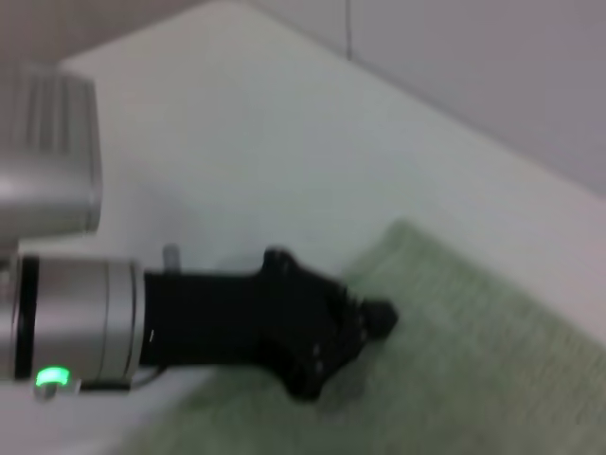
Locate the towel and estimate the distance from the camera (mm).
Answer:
(473, 371), 321 mm

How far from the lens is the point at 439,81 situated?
1.567ft

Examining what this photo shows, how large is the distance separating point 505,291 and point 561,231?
2.76 inches

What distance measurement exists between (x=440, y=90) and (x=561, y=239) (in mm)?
166

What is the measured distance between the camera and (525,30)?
39.7 centimetres

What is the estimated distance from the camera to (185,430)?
30.6 cm

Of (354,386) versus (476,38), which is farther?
(476,38)

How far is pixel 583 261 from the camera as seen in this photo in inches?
14.64

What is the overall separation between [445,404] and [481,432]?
22 millimetres

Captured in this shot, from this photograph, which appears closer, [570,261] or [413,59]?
[570,261]

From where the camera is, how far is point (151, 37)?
0.60m

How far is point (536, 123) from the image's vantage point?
425mm

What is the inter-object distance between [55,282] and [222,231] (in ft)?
0.60

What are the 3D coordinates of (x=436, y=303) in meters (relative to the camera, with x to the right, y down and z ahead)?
(0.078, 0.046, 0.352)

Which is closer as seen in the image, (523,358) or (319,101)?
(523,358)

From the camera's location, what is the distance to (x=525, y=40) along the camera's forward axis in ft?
1.31

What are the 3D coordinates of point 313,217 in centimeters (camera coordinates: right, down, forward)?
(0.3, -0.8, 41.3)

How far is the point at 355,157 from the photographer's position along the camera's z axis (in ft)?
1.49
